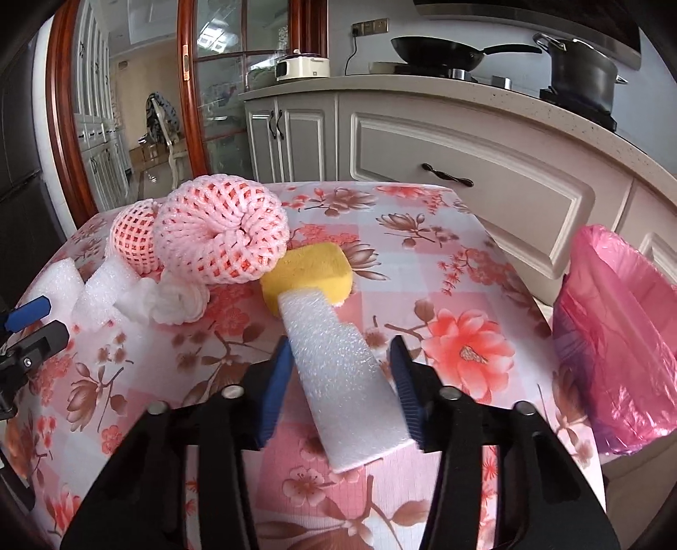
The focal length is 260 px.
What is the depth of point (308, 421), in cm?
13.5
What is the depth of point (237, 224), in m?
0.164
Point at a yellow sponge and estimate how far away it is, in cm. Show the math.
Pixel: (320, 266)
Edge pixels: (261, 287), (351, 268)
Apparent size = sqrt((351 - 261)**2 + (287 - 268)**2) = 92 px
Actual size ~ 6.7 cm
Distance = focal length * actual size / apparent size = 260 * 6.7 / 92 = 18.9 cm
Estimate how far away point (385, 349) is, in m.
0.174
